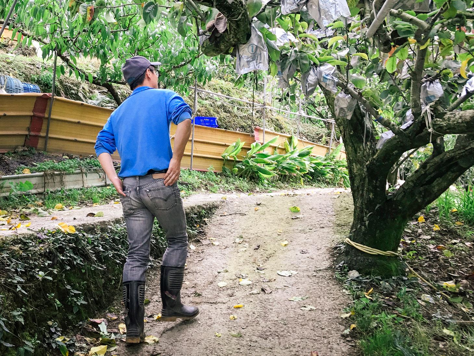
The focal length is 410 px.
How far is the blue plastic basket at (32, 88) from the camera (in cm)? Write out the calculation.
Opposite edges: (23, 88), (39, 88)
Actual size: about 33.0 cm
Size in the image = 39 - 23 = 16 px
Distance from the camera = focal length * actual size / size in the image = 410 * 33.0 / 16 = 845.6 cm
